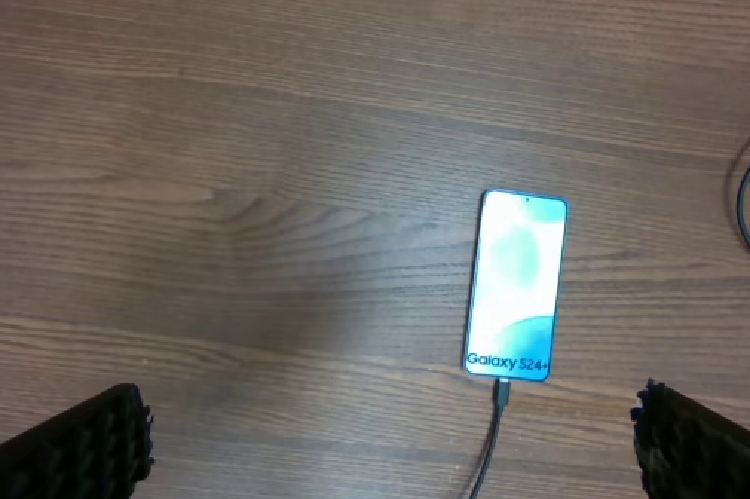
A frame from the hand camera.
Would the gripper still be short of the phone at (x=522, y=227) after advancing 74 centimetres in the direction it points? No.
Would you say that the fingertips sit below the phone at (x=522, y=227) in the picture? Yes.
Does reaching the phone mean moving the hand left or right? Right.
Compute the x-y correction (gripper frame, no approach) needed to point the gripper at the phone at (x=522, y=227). Right: 12.1 centimetres, down: 9.7 centimetres.
